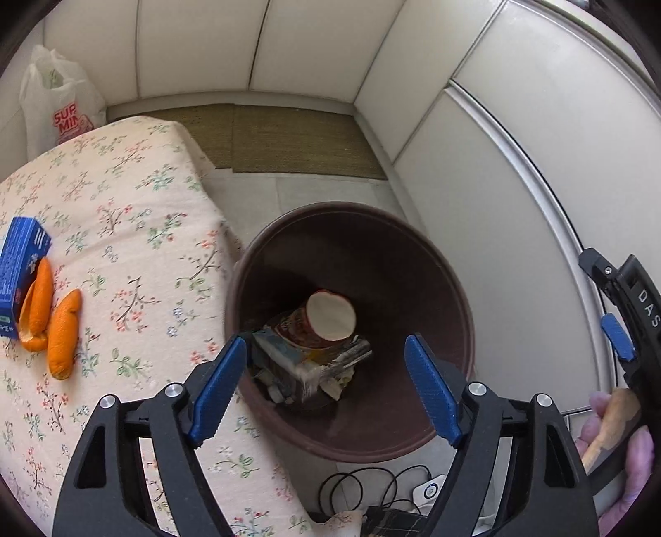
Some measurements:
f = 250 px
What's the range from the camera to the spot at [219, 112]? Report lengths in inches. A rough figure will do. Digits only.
28
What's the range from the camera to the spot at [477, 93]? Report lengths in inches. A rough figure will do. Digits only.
14
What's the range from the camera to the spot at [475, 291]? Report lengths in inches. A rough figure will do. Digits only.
19
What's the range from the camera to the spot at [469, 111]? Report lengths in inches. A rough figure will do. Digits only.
16
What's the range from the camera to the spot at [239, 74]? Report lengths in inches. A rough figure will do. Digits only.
24
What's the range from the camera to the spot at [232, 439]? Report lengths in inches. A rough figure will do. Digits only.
7
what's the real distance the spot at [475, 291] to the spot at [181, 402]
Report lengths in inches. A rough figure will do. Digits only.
21
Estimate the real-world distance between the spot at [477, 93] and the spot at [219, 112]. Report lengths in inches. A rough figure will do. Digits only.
32
